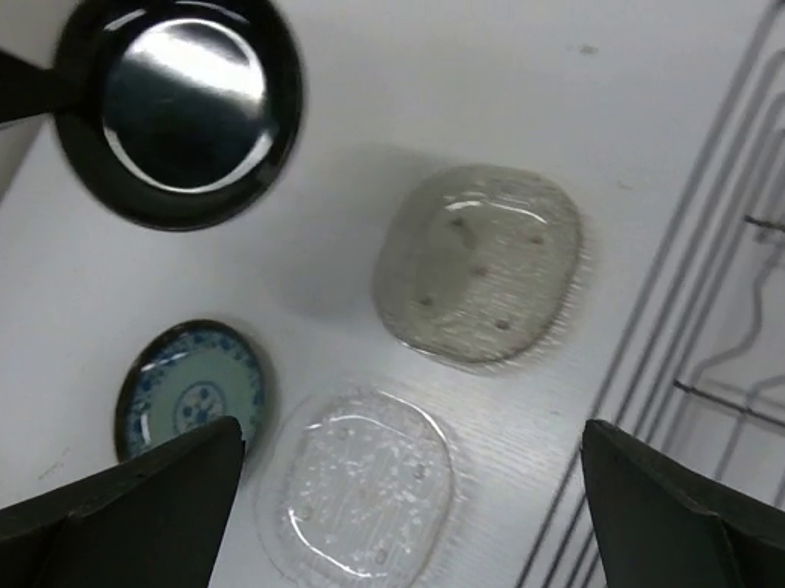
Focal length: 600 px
The forward offset of the dish rack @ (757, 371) from the gripper's fingertips along the gripper's pointing direction is fourteen centimetres.
In the left-right direction, the dish rack is displaced from the claw by twenty centimetres to the right.
